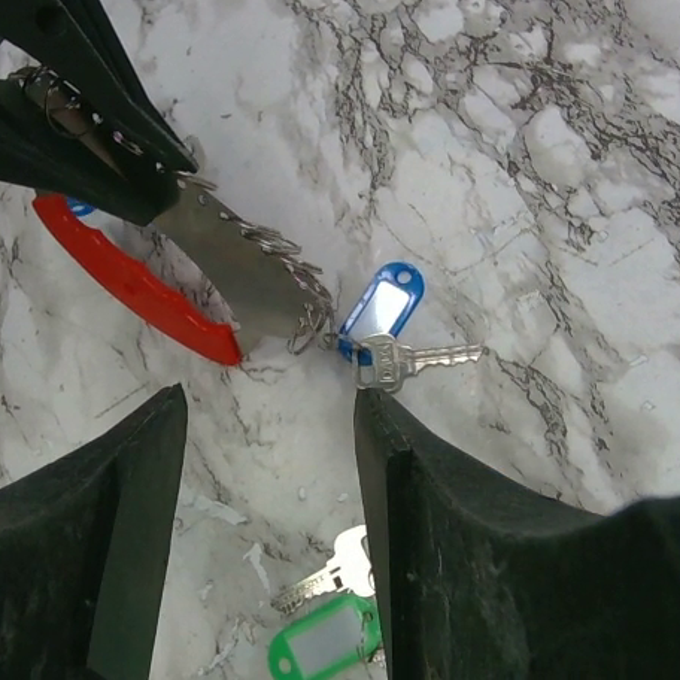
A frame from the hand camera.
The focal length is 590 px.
Turn the image upside down: which of the green-tagged key at pixel <339, 636> or the blue key at pixel <391, 298> would now appear lower?
Answer:
the blue key
In the camera's view, shifting the gripper which way, left or right, would widen the sideways gap to the blue key at pixel <391, 298>?
Answer:
left
Compared with the silver key at pixel <348, 571>, does the blue key at pixel <391, 298> have more room between it and the photo's bottom edge?
Answer:
yes
